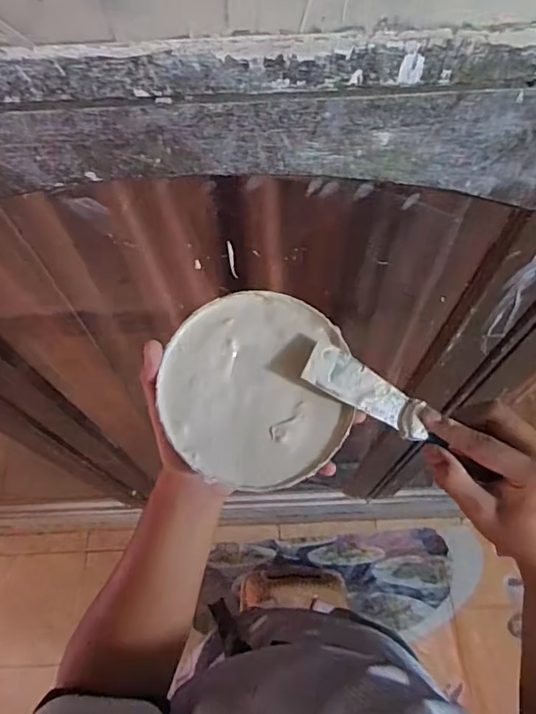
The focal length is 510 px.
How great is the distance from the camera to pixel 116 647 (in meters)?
0.425

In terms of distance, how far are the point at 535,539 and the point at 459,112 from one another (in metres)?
0.311

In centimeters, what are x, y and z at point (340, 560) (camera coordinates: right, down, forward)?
(28.4, 79.3, 199.1)

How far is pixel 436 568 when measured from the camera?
1.931 metres

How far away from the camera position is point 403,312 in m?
0.965

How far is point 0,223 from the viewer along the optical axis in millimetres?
741

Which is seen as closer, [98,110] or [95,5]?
[95,5]

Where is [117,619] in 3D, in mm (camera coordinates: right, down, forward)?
(-125, 217, 424)

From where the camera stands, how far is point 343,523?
2000 mm

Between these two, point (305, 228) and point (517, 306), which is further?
point (305, 228)

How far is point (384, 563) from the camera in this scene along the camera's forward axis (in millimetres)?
1958

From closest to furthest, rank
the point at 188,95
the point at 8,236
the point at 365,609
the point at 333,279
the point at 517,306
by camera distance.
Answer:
the point at 188,95, the point at 517,306, the point at 8,236, the point at 333,279, the point at 365,609

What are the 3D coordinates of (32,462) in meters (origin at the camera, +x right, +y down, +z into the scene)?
(-0.903, 0.405, 1.960)

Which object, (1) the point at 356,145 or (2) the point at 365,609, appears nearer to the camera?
(1) the point at 356,145

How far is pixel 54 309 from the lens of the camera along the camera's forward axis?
90.9 cm

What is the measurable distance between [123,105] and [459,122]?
23.0cm

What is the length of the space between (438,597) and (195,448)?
73.24 inches

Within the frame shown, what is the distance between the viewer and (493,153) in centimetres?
38.6

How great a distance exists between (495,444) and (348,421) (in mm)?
110

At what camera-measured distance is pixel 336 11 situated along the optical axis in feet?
0.902

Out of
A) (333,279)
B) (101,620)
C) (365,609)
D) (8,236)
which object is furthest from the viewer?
(365,609)

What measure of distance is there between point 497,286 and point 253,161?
0.316m

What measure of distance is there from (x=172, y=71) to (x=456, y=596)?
6.678ft
